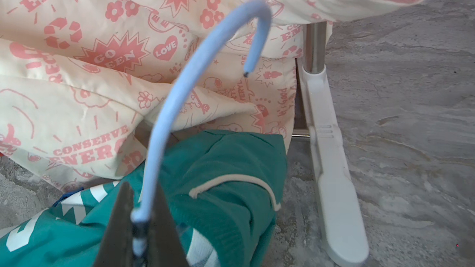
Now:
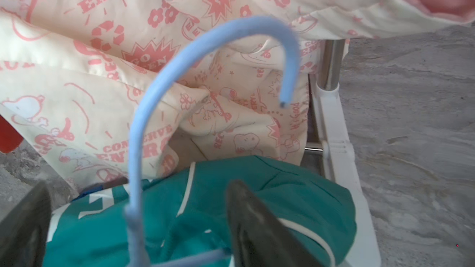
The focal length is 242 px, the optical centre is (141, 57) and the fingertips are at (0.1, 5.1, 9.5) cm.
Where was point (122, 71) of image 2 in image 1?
[66, 73]
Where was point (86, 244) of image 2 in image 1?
[60, 244]
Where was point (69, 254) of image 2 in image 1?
[45, 253]
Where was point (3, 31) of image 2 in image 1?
out of view
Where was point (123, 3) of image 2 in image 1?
out of view
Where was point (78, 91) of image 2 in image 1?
[17, 96]
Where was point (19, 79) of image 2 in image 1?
out of view
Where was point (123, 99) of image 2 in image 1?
[69, 102]
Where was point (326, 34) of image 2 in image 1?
[295, 19]
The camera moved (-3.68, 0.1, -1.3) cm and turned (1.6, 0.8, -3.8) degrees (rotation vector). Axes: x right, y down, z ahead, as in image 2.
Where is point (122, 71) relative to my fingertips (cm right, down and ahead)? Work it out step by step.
In image 1: (66, 73)
Lens distortion: small
Corrected for the turn = (66, 73) rotated by (-1.6, -0.8, 3.8) degrees = (61, 75)
Shift in x = 61 - 122 = -61 px
Pixels from centre = 61 - 141 = -80 px
Depth = (focal length * move right - pixels from centre * move ahead) / shift = (242 * (-3.68) - (-80) * (-1.3)) / (-61) = (-890.56 - 104) / (-61) = -994.56 / (-61) = 16.3 cm
Right of the camera = (x - centre x) * depth / focal length = (122 - 141) * 16.3 / 242 = -1.3 cm
Down from the camera = (y - centre y) * depth / focal length = (71 - 57) * 16.3 / 242 = 0.9 cm
From the fingertips = (right, down, depth) - fingertips = (-1.3, 0.9, 16.3) - (0.1, 5.1, 9.5) = (-1.4, -4.2, 6.8) cm
Between the fingers? no
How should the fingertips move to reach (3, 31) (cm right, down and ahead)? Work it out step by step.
In image 1: out of view, so can't triangulate
Depth by eye ≈ 14.5 cm
Right of the camera ≈ -8.2 cm
Down from the camera ≈ -1.4 cm
From the fingertips = (right, down, depth) - fingertips = (-8.2, -1.4, 14.5) - (0.1, 5.1, 9.5) = (-8.3, -6.5, 5.0) cm
Between the fingers? no
